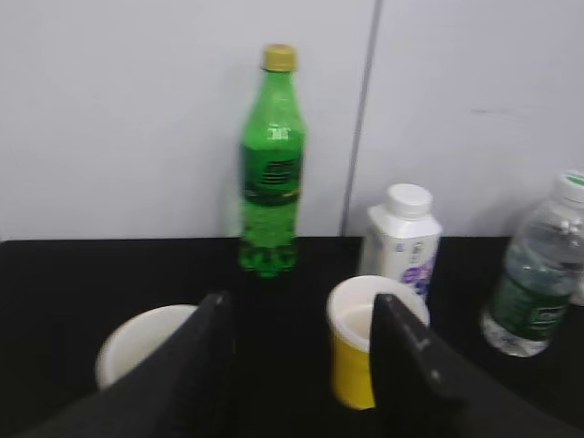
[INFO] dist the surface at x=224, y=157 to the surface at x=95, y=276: 18 cm
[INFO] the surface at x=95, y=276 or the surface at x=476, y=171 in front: the surface at x=95, y=276
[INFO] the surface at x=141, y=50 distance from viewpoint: 45 cm
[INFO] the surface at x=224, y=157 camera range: 52 cm
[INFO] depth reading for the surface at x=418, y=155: 55 cm
